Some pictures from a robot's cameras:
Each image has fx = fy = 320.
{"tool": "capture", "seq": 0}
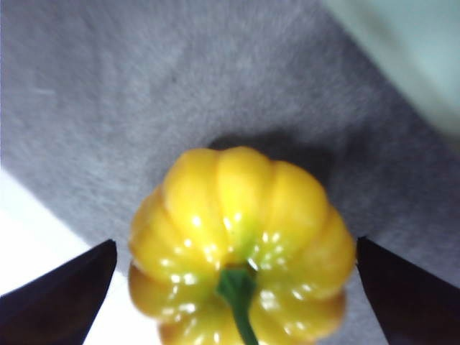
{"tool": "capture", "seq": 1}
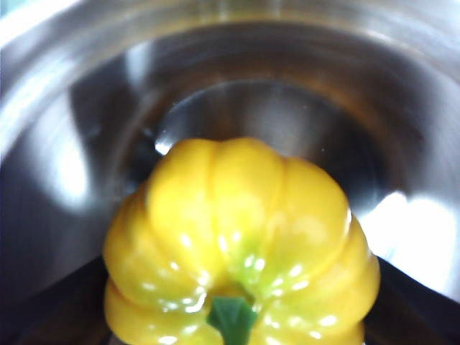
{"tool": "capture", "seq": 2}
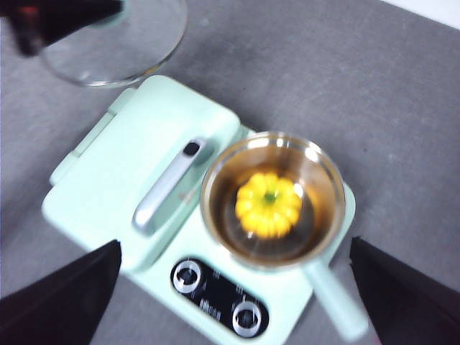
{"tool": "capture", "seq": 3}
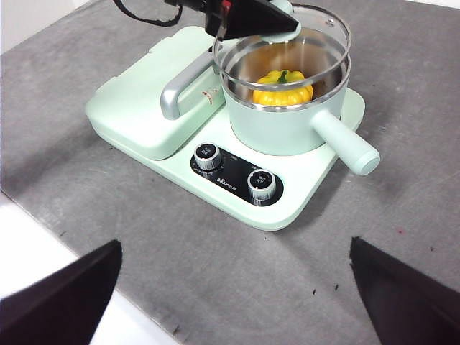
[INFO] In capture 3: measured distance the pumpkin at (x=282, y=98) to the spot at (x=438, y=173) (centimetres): 24
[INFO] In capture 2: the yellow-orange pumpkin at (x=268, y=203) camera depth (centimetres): 37
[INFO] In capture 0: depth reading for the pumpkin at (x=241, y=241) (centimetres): 10
